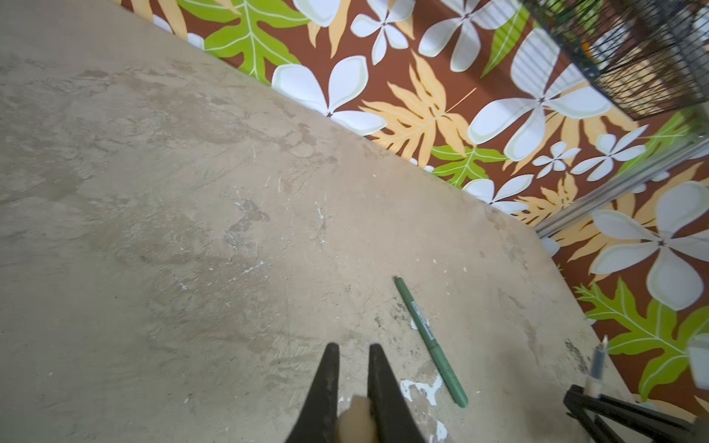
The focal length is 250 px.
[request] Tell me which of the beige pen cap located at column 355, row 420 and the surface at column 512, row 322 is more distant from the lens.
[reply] the surface at column 512, row 322
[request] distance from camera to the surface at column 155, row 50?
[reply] 12.6 inches
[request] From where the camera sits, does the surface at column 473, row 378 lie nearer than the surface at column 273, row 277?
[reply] no
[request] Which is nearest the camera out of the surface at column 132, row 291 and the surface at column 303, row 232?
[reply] the surface at column 132, row 291
